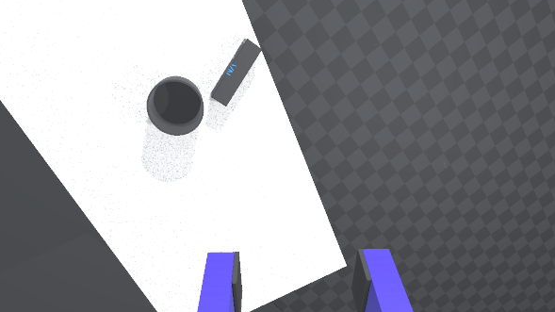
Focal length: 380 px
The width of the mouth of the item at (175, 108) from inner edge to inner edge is 5.1 cm.
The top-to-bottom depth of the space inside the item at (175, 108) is 4.0 cm.
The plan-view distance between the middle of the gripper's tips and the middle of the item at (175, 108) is 5.6 cm.
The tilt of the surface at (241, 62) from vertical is 90 degrees.
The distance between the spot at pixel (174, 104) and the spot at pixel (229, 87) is 6.5 cm.
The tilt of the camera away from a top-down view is 21 degrees.
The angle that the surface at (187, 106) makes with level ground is 0 degrees.
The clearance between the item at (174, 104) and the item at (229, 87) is 0.9 cm.
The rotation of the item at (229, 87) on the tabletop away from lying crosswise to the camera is 55 degrees.
